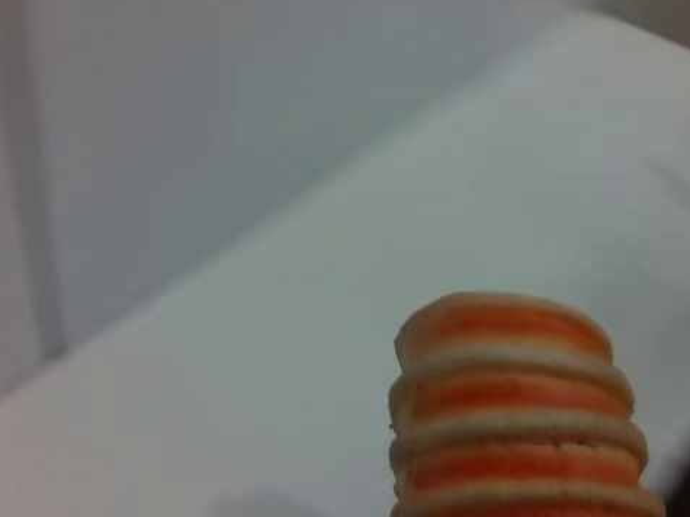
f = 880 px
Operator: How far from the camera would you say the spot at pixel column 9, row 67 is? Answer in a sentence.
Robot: The spot at pixel column 9, row 67 has a depth from the camera of 390 millimetres.
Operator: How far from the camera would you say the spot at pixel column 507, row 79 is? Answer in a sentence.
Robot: The spot at pixel column 507, row 79 has a depth from the camera of 776 millimetres.
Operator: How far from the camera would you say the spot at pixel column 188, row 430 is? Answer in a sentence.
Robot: The spot at pixel column 188, row 430 has a depth from the camera of 491 millimetres.
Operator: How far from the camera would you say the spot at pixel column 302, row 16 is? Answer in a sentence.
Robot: The spot at pixel column 302, row 16 has a depth from the camera of 533 millimetres.
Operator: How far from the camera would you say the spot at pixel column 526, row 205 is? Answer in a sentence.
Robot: The spot at pixel column 526, row 205 has a depth from the camera of 674 millimetres.
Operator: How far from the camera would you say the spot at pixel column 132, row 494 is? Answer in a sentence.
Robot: The spot at pixel column 132, row 494 has a depth from the camera of 453 millimetres.
